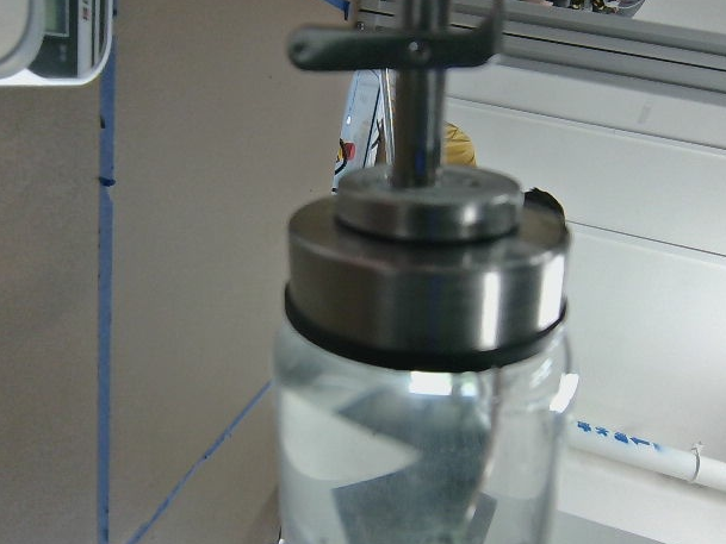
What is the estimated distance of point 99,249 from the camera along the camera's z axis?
0.280 meters

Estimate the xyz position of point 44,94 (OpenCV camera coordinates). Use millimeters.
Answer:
(-130, -72, 223)

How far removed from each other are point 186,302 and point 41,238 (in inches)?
5.89

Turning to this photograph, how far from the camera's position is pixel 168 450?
0.415 m

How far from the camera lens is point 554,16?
0.525 meters

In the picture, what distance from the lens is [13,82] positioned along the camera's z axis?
0.188 m

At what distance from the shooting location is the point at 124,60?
26.3 centimetres

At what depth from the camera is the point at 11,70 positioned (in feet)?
0.551

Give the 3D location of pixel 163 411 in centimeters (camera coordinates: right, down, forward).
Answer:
(-14.1, 9.9, 39.1)

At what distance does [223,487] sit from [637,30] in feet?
1.954

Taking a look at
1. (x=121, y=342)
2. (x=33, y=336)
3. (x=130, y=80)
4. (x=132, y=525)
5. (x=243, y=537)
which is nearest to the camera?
(x=33, y=336)

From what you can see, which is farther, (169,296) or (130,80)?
(169,296)

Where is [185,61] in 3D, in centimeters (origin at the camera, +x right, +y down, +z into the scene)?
(-10.1, -12.0, 31.2)

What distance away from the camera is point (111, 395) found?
12.75 inches

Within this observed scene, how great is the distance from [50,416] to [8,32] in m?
0.189

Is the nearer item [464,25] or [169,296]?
[169,296]

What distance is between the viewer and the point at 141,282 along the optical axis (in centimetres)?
32.5

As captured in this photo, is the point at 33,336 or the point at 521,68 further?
the point at 521,68

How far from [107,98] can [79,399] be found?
158 millimetres

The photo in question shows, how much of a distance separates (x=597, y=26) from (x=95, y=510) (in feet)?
1.871

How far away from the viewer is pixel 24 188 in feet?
0.738

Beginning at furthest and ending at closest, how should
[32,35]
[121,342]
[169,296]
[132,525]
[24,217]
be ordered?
[132,525] → [169,296] → [121,342] → [24,217] → [32,35]

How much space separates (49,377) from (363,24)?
460 millimetres
